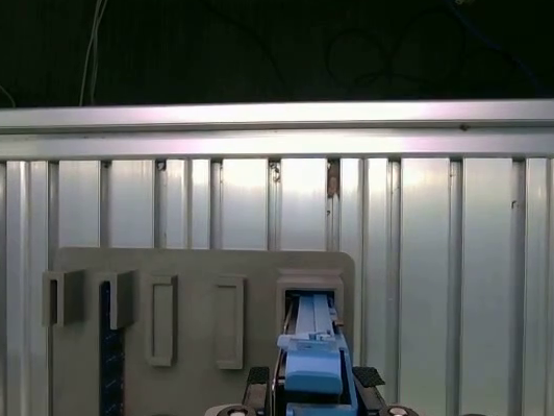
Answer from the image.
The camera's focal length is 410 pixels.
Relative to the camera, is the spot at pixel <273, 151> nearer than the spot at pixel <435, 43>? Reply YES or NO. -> YES
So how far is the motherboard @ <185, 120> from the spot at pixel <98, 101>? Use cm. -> Not in the image
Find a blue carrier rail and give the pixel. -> <317, 408>
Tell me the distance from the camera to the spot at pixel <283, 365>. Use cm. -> 13.0 cm
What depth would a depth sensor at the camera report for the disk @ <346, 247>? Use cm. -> Can't see any disk
